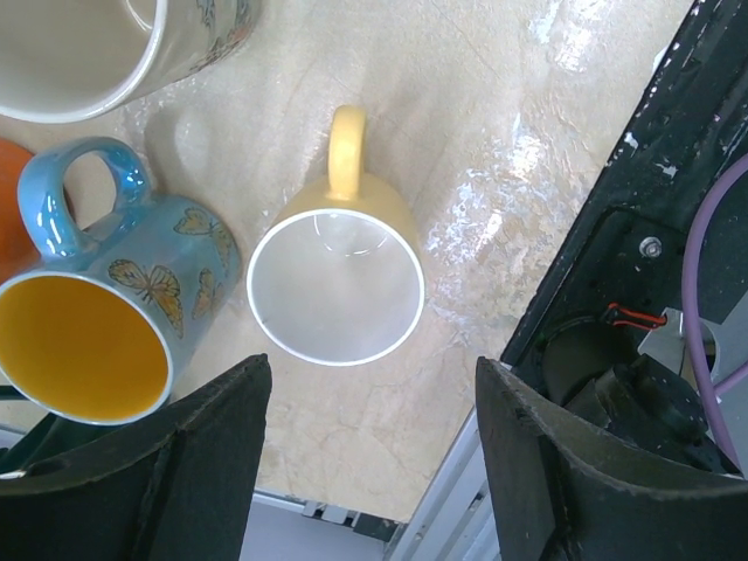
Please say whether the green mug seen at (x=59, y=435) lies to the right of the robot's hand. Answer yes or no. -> No
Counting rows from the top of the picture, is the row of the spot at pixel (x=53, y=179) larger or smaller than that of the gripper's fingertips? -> Smaller
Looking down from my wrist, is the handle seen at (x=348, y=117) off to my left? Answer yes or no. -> Yes
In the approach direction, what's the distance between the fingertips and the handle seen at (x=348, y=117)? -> Around 10.9 cm
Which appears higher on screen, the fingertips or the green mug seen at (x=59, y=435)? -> The fingertips
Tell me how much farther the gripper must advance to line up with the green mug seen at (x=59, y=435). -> Around 5.0 cm
